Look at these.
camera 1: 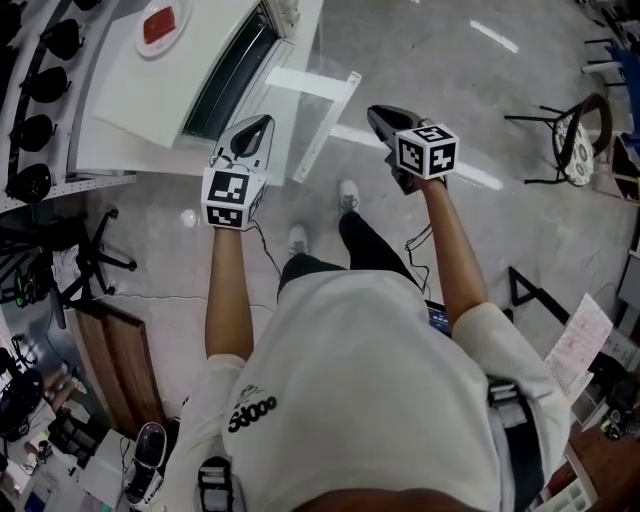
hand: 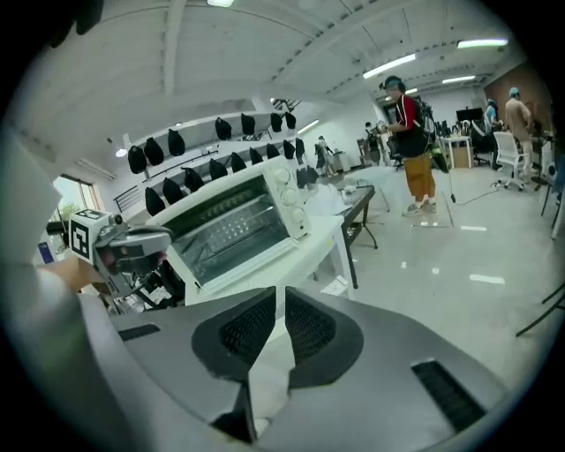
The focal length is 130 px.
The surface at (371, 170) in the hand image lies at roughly 1631 mm from the camera.
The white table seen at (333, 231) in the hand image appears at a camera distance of 446 mm.
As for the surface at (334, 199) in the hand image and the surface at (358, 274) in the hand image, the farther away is the surface at (358, 274) in the hand image.
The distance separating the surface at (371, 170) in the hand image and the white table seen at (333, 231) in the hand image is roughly 1781 mm.
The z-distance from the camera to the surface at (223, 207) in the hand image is 378 mm.
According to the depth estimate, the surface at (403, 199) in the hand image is 1785 mm from the camera.
